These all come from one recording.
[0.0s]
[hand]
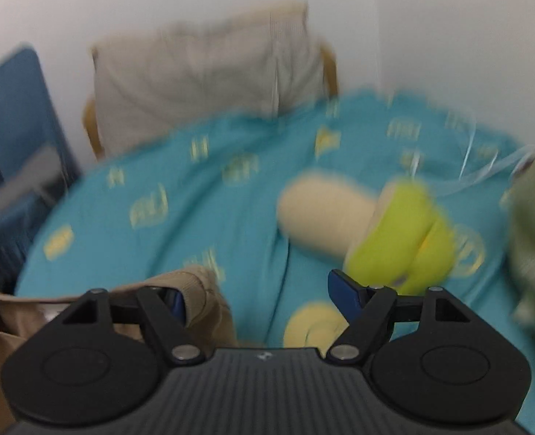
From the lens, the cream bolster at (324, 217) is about 28.2 centimeters away.
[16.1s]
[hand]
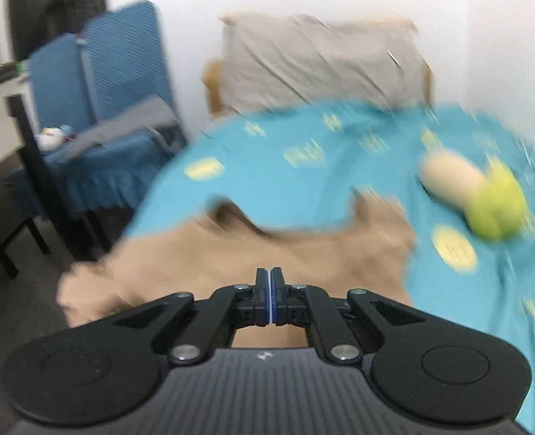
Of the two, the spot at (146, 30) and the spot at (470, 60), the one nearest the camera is the spot at (470, 60).
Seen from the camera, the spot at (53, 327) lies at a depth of 63.1 centimeters.
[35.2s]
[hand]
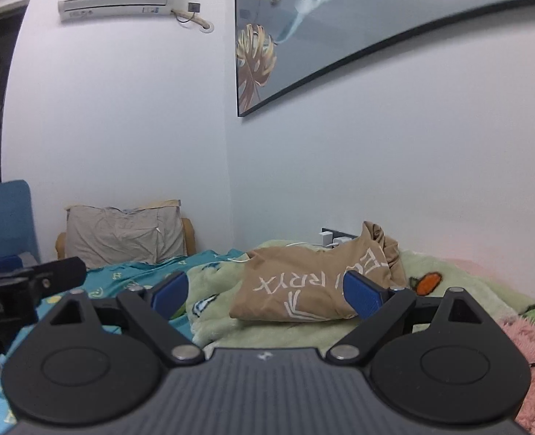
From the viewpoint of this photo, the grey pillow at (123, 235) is 128.6 centimeters away.
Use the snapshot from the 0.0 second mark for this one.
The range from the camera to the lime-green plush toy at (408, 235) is 21.6 centimeters.
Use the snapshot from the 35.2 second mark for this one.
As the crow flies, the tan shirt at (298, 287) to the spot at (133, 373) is 39.6 centimeters.
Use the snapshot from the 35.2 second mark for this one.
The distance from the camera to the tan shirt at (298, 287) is 42.6 centimeters.
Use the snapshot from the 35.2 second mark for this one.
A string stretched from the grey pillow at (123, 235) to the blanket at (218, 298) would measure 97.8 centimeters.
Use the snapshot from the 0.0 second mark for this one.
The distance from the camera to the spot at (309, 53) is 71.3 centimeters.
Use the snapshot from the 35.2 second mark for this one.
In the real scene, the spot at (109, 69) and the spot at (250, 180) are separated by 118.8 centimeters, point to point.
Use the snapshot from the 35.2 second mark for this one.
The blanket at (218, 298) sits 55.8 centimeters from the camera.
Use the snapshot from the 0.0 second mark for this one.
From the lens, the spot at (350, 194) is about 27.2 centimeters away.
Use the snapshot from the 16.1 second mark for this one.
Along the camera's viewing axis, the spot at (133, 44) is 97.8 centimeters out.
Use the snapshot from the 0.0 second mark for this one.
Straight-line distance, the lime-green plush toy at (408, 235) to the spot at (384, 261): 3.2 centimeters.
